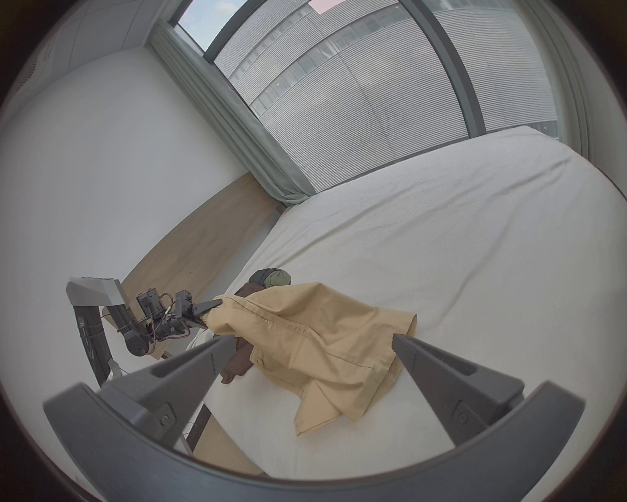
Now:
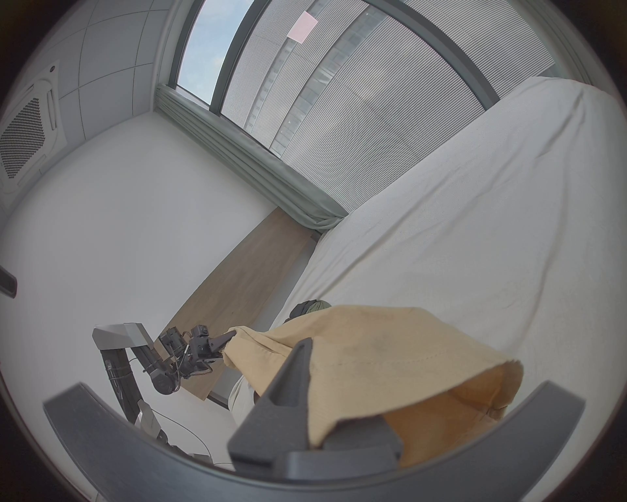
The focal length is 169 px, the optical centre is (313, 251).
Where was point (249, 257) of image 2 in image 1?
[213, 218]
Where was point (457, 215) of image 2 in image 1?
[411, 220]
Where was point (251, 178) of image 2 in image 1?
[228, 137]
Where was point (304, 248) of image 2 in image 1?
[267, 218]
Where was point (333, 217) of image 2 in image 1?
[301, 193]
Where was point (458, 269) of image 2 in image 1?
[401, 262]
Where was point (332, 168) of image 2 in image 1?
[311, 146]
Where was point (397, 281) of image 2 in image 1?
[351, 263]
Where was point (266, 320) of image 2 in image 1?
[224, 283]
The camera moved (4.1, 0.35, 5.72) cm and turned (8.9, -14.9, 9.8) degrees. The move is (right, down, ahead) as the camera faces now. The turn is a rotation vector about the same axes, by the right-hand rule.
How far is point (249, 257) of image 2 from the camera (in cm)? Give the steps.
Match in image 1: (213, 218)
Lens distortion: too large to triangulate
Estimated depth ≈ 112.0 cm
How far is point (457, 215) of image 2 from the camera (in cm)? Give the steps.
Match in image 1: (411, 220)
Lens distortion: too large to triangulate
Estimated depth ≈ 36.0 cm
